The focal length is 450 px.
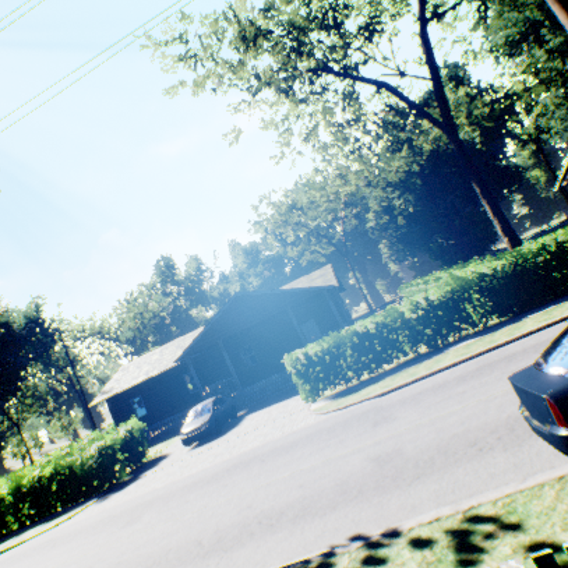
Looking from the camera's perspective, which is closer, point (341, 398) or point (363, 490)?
point (363, 490)

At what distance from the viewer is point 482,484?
6.94 m

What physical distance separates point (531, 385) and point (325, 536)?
385 centimetres

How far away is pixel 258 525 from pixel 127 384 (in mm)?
28362

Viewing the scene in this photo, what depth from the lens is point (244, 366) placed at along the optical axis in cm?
3362

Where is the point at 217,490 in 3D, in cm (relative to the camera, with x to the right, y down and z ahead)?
(-194, 571, 1256)

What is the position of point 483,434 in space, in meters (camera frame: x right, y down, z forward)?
(3.51, 2.68, 8.64)

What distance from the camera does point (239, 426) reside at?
2211 centimetres

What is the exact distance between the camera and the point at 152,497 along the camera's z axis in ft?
49.8

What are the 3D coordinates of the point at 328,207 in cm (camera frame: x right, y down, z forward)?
(705, -1311, 7604)

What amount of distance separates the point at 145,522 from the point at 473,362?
10.6m

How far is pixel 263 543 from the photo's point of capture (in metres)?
8.08

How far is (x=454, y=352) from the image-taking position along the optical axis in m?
16.3

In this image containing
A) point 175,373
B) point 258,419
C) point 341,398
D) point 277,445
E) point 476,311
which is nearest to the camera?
point 277,445

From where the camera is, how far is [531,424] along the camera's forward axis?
663 centimetres

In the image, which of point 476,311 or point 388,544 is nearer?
point 388,544

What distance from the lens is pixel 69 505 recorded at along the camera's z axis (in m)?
20.7

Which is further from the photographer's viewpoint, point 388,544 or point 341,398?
point 341,398

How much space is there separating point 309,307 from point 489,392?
2239 cm

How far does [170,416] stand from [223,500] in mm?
24583

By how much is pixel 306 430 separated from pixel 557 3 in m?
12.7

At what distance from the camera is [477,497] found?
21.8 ft

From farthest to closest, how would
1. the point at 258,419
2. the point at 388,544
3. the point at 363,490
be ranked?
1. the point at 258,419
2. the point at 363,490
3. the point at 388,544
